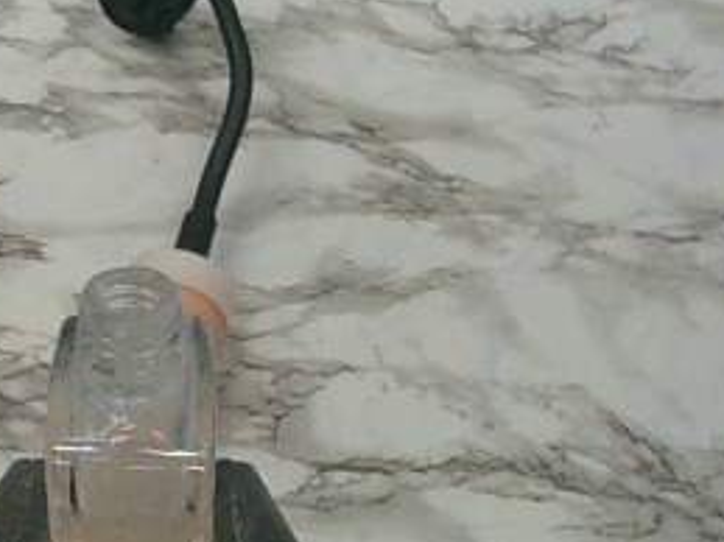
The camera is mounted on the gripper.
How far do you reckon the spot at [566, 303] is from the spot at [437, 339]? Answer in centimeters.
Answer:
6.5 cm.
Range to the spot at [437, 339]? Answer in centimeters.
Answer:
50.2 cm.
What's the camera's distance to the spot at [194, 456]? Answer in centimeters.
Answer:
12.7 cm.
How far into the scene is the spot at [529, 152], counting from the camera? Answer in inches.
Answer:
23.0 in.
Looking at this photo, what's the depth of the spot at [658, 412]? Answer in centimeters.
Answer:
49.1 cm.
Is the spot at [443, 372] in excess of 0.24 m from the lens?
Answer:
Yes.
